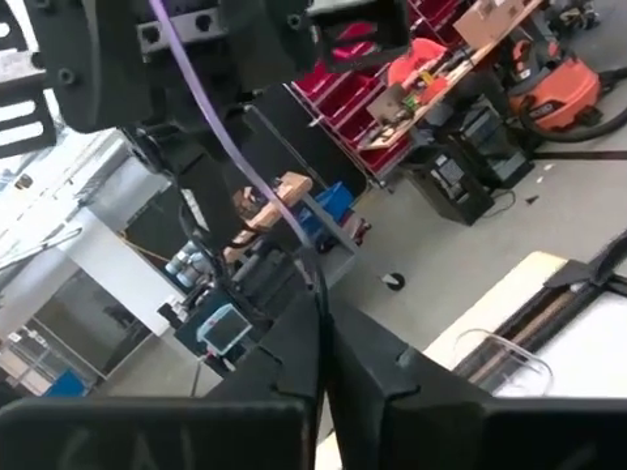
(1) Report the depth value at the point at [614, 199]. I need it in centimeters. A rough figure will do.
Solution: Approximately 212 centimeters.
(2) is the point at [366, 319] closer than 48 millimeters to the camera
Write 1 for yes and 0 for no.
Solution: 0
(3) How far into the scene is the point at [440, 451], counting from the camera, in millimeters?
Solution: Approximately 45 millimeters.
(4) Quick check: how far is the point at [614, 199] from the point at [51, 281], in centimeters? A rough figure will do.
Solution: Approximately 463 centimeters.
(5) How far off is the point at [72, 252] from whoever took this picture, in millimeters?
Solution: Approximately 4155 millimeters.
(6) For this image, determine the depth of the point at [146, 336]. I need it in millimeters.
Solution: Approximately 4302 millimeters.
